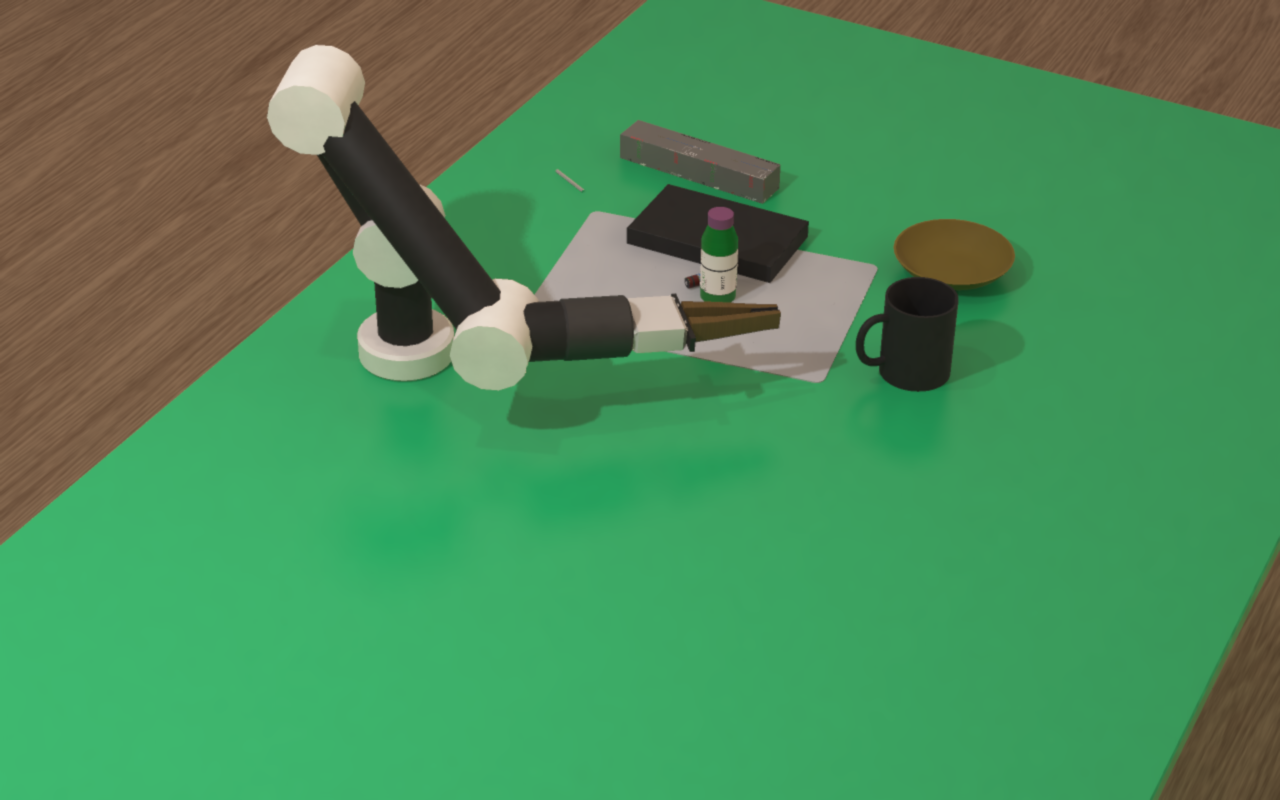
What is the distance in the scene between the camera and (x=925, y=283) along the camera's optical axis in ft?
8.58

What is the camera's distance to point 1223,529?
241.8 cm

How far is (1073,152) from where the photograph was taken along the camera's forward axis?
9.979ft

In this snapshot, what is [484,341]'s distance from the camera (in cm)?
243.0

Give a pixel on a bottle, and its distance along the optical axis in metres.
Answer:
[719,257], 2.701 metres

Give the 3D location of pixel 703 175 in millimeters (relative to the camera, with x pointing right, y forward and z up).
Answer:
(82, 2957, 289)

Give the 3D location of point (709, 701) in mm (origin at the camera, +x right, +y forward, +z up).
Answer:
(67, 2203, -289)

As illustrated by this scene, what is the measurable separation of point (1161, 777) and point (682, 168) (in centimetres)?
114.5

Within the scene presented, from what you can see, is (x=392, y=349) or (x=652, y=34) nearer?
(x=392, y=349)

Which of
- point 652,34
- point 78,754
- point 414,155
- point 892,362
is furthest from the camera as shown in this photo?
point 414,155

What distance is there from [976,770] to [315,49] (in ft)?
3.40

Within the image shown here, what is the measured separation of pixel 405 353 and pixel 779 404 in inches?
16.77

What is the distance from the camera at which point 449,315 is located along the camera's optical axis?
8.075 feet

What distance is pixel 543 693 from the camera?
2.21 metres

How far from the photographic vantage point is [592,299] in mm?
2487

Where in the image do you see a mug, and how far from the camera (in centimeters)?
[914,334], 256.3 centimeters

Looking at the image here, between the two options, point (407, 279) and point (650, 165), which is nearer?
point (407, 279)

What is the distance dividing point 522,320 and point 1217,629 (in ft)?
2.57

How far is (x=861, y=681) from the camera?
222.7cm
